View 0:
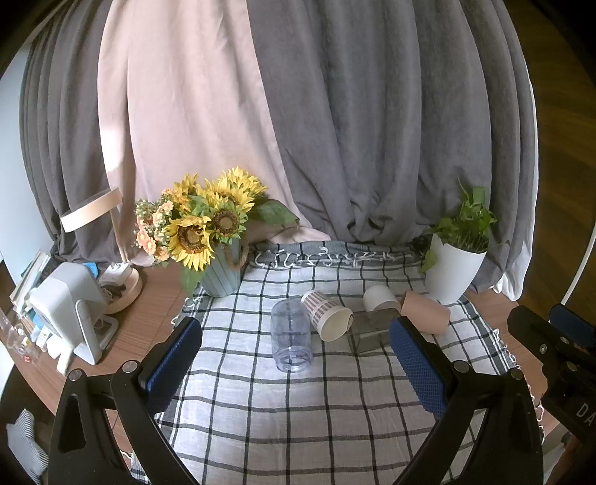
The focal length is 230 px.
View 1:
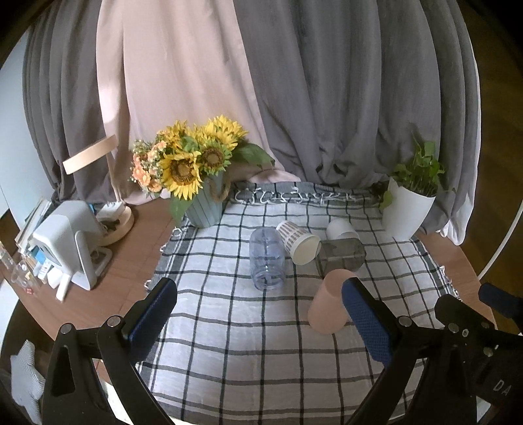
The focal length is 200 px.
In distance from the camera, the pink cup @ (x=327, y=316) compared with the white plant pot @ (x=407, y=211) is closer.
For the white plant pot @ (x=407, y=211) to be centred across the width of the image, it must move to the left.
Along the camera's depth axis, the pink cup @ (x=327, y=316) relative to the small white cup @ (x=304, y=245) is closer.
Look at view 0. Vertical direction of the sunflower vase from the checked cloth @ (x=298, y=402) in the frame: up
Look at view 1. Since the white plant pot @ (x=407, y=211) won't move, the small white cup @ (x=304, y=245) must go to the right in the image to meet it.
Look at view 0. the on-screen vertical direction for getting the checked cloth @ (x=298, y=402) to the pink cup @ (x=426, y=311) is up
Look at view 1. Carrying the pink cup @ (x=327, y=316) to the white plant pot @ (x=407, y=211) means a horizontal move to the right in the frame.
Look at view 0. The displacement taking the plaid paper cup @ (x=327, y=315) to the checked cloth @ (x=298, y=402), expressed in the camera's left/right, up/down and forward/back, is 0.050 meters to the left, 0.126 meters down and 0.076 meters back.
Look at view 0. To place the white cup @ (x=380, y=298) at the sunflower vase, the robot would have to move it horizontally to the left in the image.
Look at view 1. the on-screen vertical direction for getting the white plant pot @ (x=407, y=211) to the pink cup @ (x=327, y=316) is down
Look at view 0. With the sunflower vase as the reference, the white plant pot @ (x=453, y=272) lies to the right in the picture.
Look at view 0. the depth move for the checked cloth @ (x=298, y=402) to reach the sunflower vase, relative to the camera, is farther
